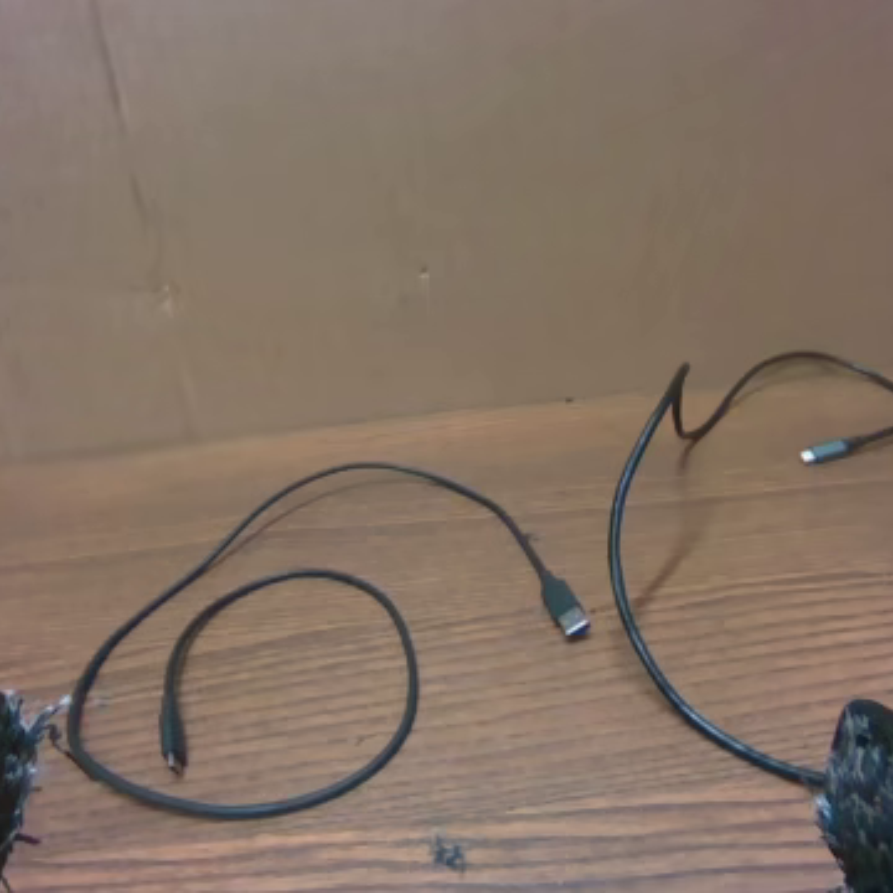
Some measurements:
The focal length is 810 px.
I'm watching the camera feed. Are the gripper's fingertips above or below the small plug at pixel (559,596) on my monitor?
Below.

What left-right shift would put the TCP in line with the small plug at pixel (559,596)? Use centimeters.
5.7cm to the right.

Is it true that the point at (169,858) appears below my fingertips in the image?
Yes.

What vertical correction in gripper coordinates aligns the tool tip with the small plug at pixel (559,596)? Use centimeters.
16.4cm down.

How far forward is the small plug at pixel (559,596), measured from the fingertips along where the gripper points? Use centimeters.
26.0cm.

